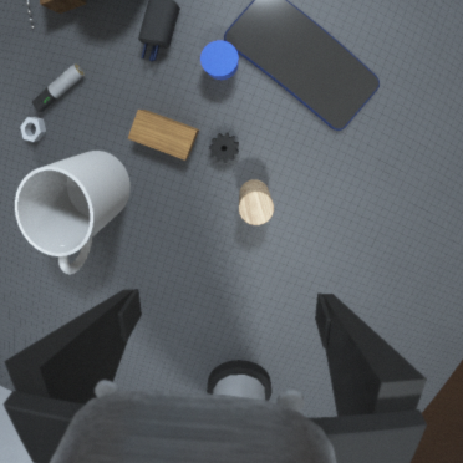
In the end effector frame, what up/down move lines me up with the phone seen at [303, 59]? Relative to where the jaws point in the wrist view, the phone seen at [303, 59] is 13.6 centimetres up.
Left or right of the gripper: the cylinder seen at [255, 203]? Horizontally, the cylinder seen at [255, 203] is offset from the gripper to the right.
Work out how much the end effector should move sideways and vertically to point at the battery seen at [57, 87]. Along its own axes, the gripper should go toward the battery seen at [57, 87] by 20.0 centimetres left and 12.0 centimetres up.
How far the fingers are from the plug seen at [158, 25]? Measured from the fingertips, the plug seen at [158, 25] is 29.5 centimetres away.
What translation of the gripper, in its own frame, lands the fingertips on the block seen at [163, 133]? Relative to the gripper's fingertips, the block seen at [163, 133] is positioned 8.1 centimetres left, 5.9 centimetres up and 23.8 centimetres forward.
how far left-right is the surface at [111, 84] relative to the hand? Taken left-right from the claw, the surface at [111, 84] is located 14.4 centimetres left.
